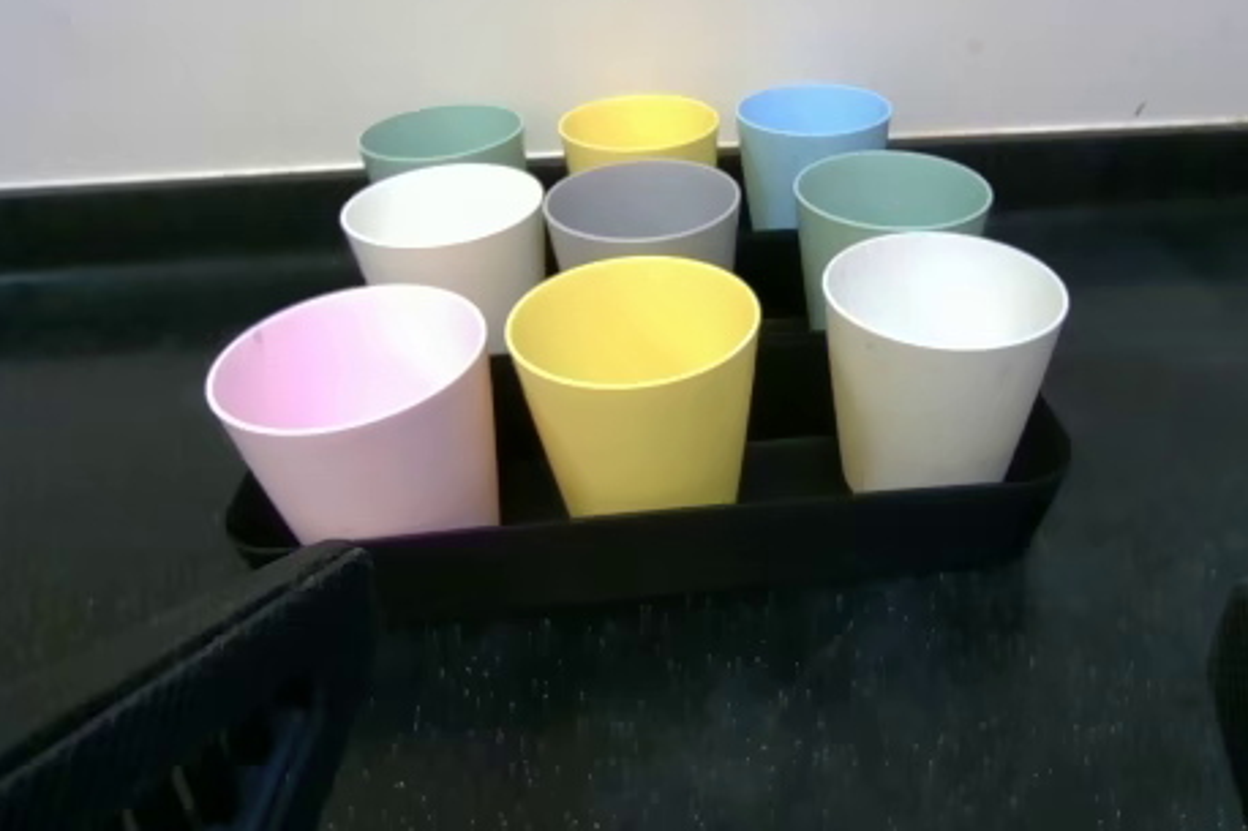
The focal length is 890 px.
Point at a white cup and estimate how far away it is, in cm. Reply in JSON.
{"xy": [946, 355], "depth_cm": 24.4}
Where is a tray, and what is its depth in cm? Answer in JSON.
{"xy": [990, 505], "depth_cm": 26.9}
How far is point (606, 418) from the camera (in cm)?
24.1
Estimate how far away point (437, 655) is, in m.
0.268
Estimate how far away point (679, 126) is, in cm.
42.0
